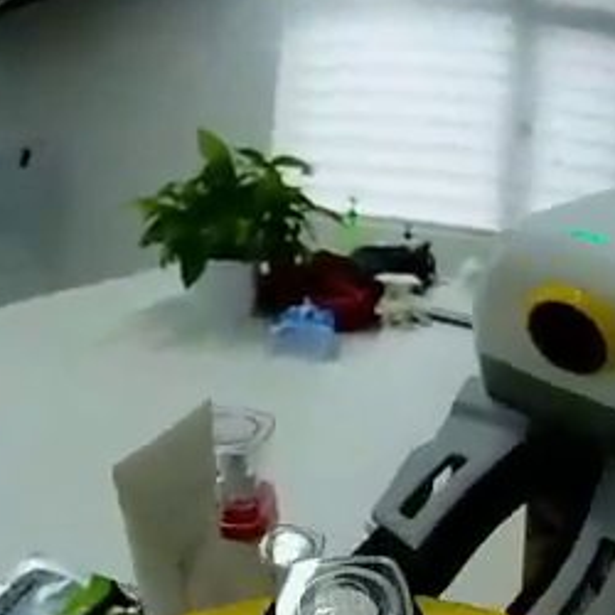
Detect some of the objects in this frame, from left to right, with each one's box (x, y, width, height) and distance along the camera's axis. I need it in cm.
green potted plant: [138, 130, 197, 185]; 96.7 cm
red bottle: [214, 406, 64, 135]; 23.0 cm
blue tissue pack: [271, 303, 68, 59]; 84.6 cm

